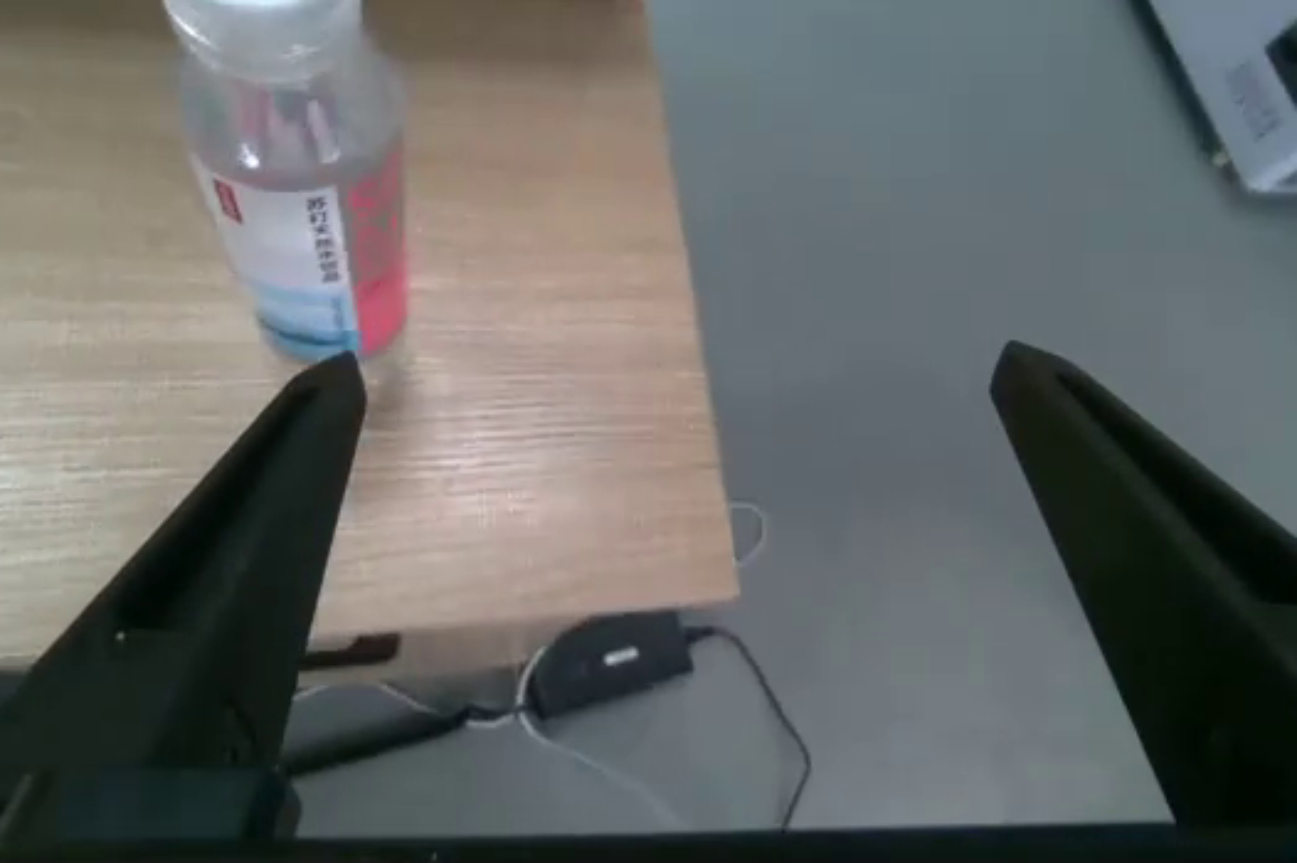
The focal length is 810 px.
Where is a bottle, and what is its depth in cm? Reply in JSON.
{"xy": [294, 102], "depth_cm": 18.2}
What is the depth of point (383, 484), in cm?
35.1
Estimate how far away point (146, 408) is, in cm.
33.4
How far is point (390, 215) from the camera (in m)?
0.238
